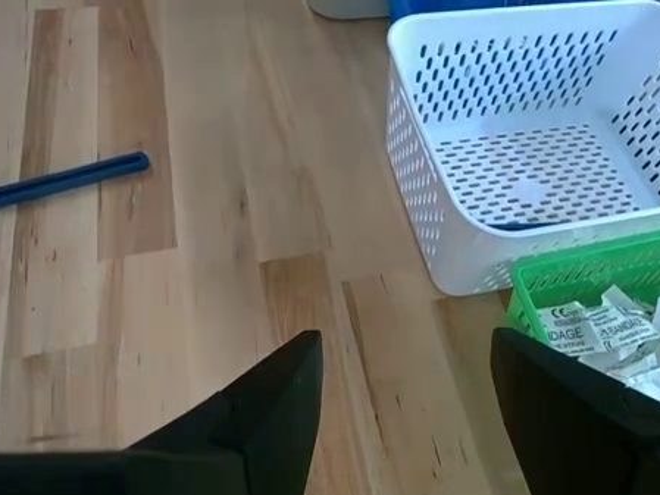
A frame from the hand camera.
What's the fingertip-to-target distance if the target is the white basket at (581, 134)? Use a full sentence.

The white basket at (581, 134) sits 30.7 centimetres from the gripper's fingertips.

